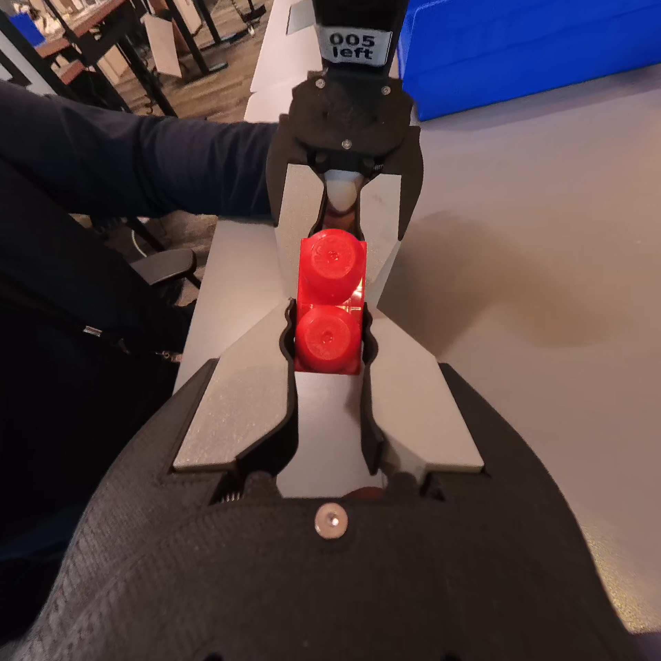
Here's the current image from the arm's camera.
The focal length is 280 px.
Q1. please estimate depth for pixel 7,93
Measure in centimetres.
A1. 27.7 centimetres

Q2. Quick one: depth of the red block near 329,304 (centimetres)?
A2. 12.0 centimetres

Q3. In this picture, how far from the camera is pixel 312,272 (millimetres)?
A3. 111 millimetres

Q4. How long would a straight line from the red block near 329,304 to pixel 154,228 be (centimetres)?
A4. 222.1 centimetres

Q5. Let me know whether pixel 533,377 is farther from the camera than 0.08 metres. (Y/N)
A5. Y

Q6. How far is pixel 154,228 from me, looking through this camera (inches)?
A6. 73.6 inches

